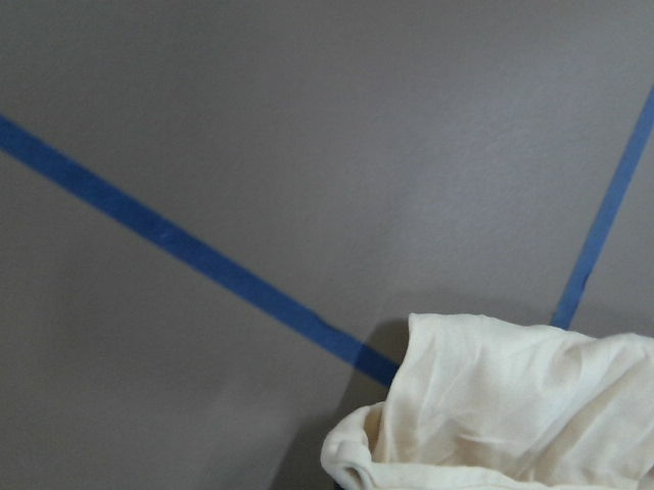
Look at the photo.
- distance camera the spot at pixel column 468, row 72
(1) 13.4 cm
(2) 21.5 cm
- (2) 21.5 cm
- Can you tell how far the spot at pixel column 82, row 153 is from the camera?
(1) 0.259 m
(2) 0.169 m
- (2) 0.169 m
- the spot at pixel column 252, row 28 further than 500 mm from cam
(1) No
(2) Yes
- (1) No
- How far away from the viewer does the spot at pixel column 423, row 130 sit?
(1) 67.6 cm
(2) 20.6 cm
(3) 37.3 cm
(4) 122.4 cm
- (2) 20.6 cm
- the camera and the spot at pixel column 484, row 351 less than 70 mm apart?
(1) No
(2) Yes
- (1) No
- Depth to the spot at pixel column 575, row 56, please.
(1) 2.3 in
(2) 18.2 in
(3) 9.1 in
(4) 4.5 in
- (3) 9.1 in
